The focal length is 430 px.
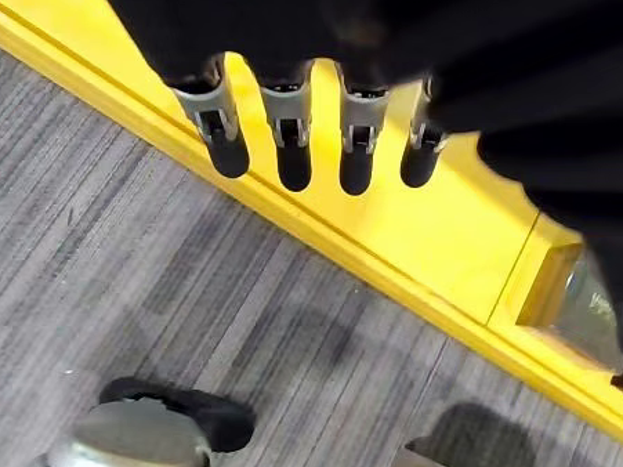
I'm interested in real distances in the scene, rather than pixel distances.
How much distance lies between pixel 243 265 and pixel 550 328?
362mm

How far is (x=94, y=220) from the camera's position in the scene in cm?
54.1

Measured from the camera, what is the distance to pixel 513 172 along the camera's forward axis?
0.243 ft

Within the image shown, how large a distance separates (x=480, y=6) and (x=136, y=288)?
551 millimetres

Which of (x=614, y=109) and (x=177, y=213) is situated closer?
(x=614, y=109)

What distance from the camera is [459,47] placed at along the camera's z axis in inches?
2.50

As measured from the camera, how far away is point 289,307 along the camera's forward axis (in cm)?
56.9

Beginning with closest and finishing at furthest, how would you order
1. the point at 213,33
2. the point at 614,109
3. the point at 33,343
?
the point at 614,109 < the point at 213,33 < the point at 33,343

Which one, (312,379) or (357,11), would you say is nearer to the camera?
(357,11)

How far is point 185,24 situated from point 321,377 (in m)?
0.532

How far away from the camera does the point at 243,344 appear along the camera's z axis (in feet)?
1.812

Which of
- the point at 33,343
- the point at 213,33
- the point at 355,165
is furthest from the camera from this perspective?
the point at 33,343

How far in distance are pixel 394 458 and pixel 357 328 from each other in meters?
0.191

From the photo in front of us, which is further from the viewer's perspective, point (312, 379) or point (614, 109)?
point (312, 379)

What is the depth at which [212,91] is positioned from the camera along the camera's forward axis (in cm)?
12.4

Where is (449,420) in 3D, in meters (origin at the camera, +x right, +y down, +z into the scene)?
(0.199, 0.271, 0.590)

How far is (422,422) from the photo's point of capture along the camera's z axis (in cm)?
58.1

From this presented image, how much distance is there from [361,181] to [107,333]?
0.463 meters

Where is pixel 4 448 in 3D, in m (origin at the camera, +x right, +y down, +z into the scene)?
(-0.360, 0.252, 0.496)

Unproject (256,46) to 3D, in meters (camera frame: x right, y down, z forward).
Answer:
(-0.011, -0.036, 0.089)

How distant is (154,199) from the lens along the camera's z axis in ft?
1.827

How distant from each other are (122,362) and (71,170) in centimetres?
24.1

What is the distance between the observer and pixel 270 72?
0.123 meters
